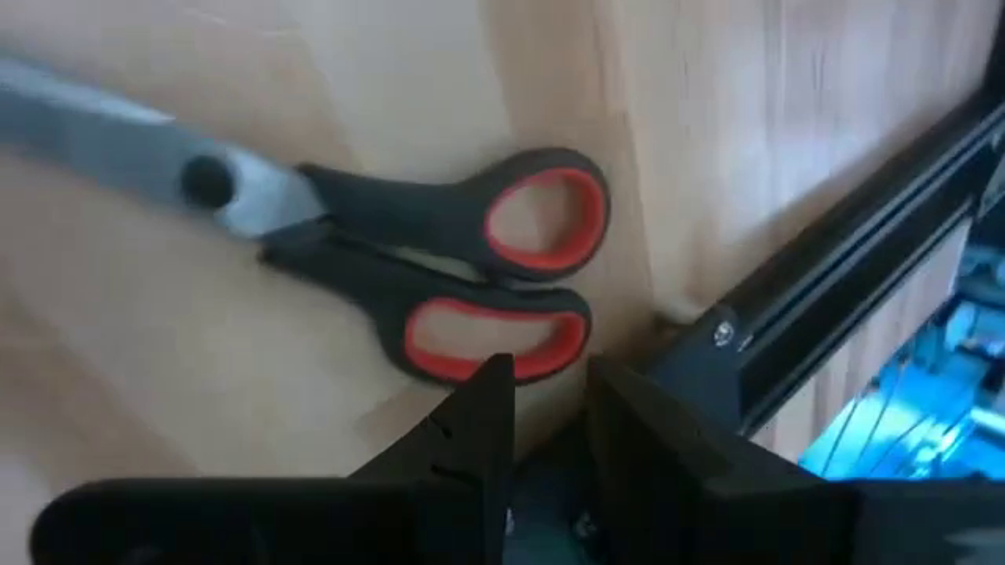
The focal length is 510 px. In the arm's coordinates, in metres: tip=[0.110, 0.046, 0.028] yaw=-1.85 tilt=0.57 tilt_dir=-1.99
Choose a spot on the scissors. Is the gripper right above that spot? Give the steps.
Scissors: at (333, 220)
Going straight down, the gripper lands at: (453, 292)
Offset right in the image ≈ -0.029 m
Offset up in the image ≈ 0.025 m
Image right, in the arm's axes = (cos(yaw), sin(yaw)) = (cos(-1.85), sin(-1.85)) = (-0.276, -0.961)
Image up, in the arm's axes = (-sin(yaw), cos(yaw)) = (0.961, -0.276)
Move = offset right × image right + offset up × image up = -0.029 × (-0.276, -0.961) + 0.025 × (0.961, -0.276) = (0.032, 0.021) m
New position = tip + move = (0.110, 0.046) + (0.032, 0.021) = (0.142, 0.067) m
Length of the move = √(0.032² + 0.021²) = 0.038 m
Lined up (within 0.02 m)? 0.038 ≥ 0.02, so no
